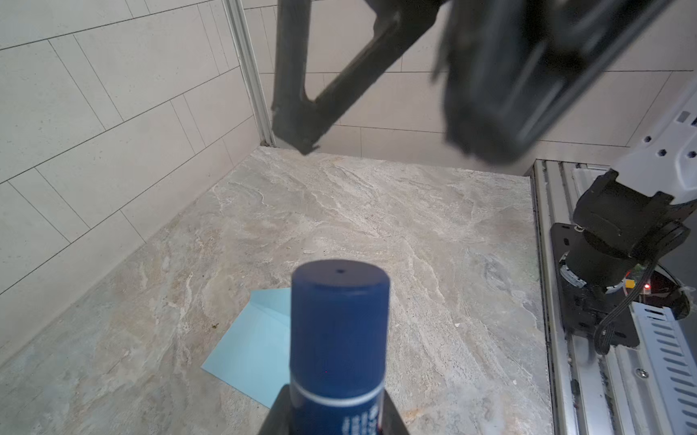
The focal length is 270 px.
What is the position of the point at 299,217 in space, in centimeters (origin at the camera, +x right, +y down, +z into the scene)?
(-10.6, 0.4, 56.7)

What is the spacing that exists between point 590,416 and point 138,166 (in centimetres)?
79.6

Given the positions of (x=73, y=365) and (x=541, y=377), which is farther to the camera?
(x=73, y=365)

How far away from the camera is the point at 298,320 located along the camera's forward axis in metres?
0.060

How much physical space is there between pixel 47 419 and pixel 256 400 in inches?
11.00

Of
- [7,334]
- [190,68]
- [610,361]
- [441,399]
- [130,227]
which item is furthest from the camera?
[190,68]

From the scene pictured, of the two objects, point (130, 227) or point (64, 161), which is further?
point (130, 227)

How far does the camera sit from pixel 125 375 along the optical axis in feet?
1.112

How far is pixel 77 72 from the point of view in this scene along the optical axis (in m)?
0.436

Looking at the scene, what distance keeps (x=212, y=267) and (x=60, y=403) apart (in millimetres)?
258

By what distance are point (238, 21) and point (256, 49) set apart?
0.065 metres

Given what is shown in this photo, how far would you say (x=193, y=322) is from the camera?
396mm

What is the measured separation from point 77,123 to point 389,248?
573mm

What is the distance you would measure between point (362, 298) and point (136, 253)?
2.098ft

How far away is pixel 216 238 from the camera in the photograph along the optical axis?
0.538 m

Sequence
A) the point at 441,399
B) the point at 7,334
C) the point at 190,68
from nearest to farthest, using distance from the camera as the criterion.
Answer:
the point at 441,399
the point at 7,334
the point at 190,68

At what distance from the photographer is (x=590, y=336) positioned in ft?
1.143

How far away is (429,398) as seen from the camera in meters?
0.308

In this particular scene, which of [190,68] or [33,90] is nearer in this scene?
[33,90]

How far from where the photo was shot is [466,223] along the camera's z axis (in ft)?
1.719

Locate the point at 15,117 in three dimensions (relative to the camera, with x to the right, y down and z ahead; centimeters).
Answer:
(-49.0, -13.9, 37.4)

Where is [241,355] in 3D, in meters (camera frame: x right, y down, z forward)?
(-0.151, 0.181, 0.353)

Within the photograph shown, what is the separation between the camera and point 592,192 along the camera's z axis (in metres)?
0.340
